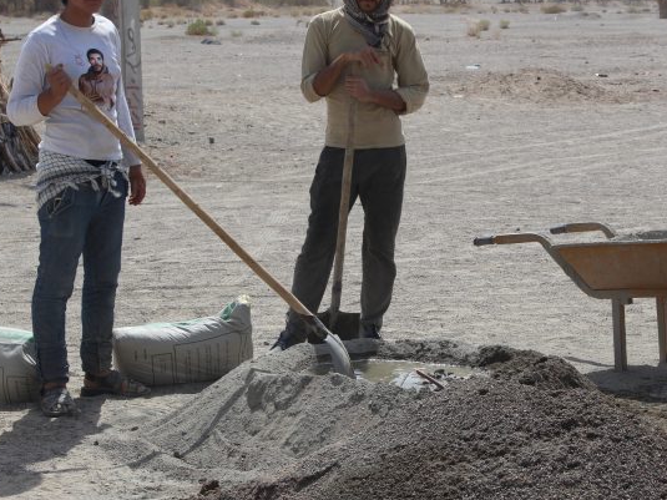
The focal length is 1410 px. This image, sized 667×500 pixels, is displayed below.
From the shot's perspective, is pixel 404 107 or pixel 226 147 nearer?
pixel 404 107

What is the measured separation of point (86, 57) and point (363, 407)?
1866mm

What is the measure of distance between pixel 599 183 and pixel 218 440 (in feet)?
26.4

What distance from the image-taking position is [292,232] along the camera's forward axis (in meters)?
10.7

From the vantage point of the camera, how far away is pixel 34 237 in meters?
10.8

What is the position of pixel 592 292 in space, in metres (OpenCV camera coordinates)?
(1.22, 0.20, 6.61)

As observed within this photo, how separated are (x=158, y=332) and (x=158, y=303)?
1.72 m

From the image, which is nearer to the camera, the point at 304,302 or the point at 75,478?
the point at 75,478

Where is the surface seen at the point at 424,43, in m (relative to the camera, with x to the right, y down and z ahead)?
(2.13, -4.85, 32.89)

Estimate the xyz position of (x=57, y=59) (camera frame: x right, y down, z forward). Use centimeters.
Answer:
(-113, -78, 582)

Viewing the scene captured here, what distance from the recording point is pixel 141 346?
661 cm

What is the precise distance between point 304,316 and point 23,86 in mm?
1519

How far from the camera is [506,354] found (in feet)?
20.5

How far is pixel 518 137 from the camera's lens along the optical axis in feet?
54.5

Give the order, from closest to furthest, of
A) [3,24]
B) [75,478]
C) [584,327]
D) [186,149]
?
[75,478]
[584,327]
[186,149]
[3,24]

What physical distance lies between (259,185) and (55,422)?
7455mm

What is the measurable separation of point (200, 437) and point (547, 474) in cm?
185

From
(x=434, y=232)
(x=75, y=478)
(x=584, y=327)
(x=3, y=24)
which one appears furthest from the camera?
(x=3, y=24)

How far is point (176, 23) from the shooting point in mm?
48535

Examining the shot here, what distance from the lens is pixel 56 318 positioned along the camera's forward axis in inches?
240

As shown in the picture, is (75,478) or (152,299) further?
(152,299)

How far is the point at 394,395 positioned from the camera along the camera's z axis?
17.9ft

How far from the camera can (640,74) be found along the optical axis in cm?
2413
